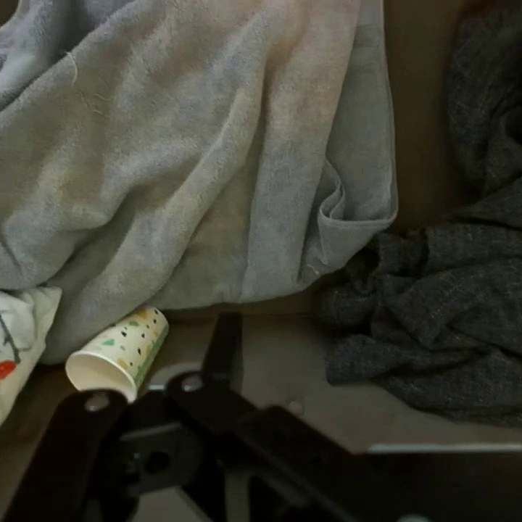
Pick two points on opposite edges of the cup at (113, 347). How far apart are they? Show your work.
Real span ≈ 7.3 cm
Edges: (93, 337), (150, 365)
Apparent span = sqrt((150 - 93)^2 + (365 - 337)^2) = 64 px
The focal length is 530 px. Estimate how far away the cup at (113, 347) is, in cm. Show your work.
Distance from the camera = focal length * real span / apparent span = 530 * 7.3 / 64 = 60.5 cm
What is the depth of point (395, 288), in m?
0.636
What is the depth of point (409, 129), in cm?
61.6
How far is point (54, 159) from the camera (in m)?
0.549
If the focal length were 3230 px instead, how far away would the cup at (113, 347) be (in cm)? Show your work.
Distance from the camera = focal length * real span / apparent span = 3230 * 7.3 / 64 = 368.4 cm
